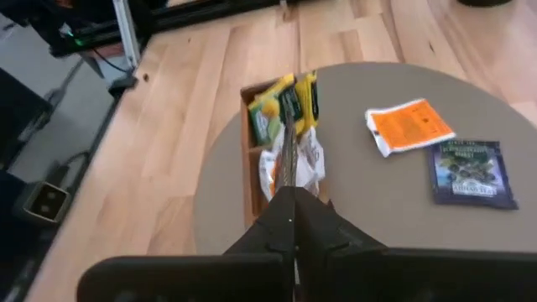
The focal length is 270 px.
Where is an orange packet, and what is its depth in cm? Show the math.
Pixel: (409, 126)
Opposite edges: (372, 134), (440, 116)
Size in the image = sqrt((440 - 372)^2 + (134 - 116)^2) = 70 px
Real size ≈ 7.9 cm
Distance from the camera = focal length * real size / size in the image = 270 * 7.9 / 70 = 30.5 cm
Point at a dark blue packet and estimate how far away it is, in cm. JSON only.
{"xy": [472, 172], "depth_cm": 26.3}
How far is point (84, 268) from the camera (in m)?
0.321
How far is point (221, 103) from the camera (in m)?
0.424
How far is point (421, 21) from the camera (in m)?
0.414
